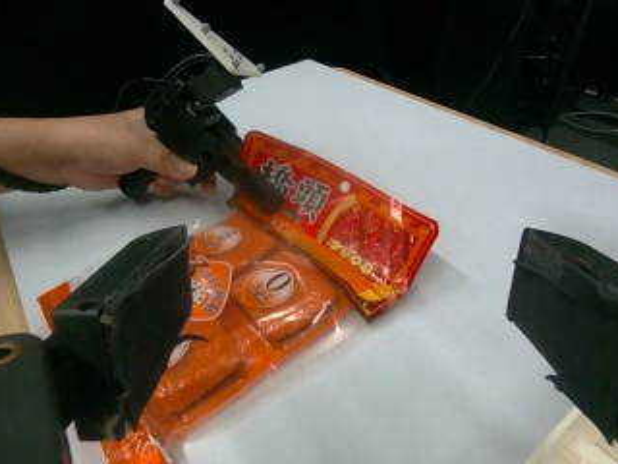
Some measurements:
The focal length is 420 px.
* **viewer distance to pixel (107, 374):** 6 centimeters
* **estimated depth of pixel (381, 227):** 31 centimeters
* **pixel (337, 84) to pixel (97, 157) straight line:** 39 centimeters
